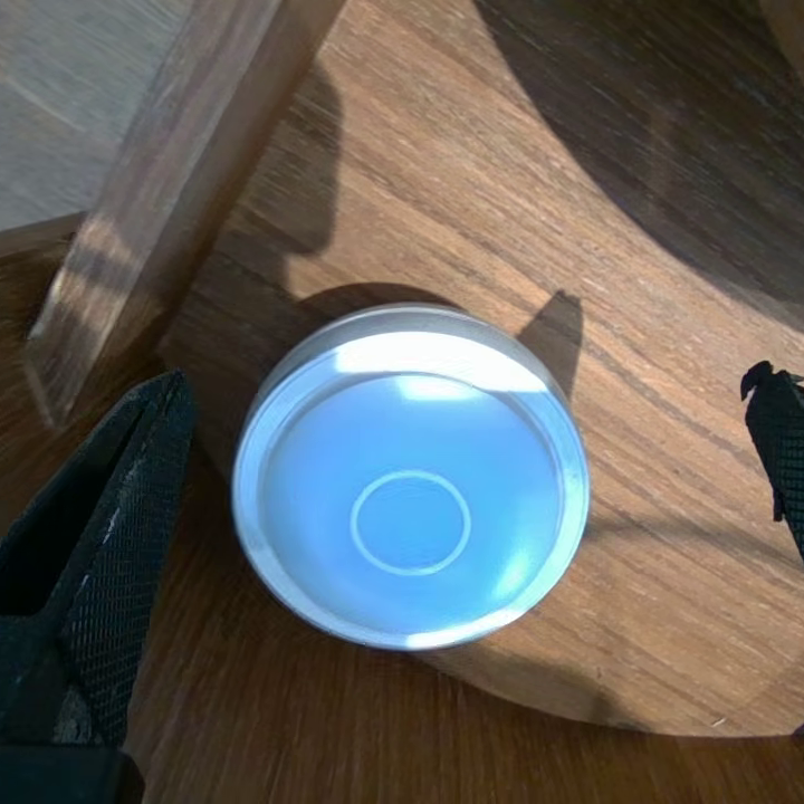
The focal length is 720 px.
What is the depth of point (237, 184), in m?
0.173
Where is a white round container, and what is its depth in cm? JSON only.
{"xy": [412, 476], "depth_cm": 14.8}
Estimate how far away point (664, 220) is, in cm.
18.4
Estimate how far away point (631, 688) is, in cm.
23.9
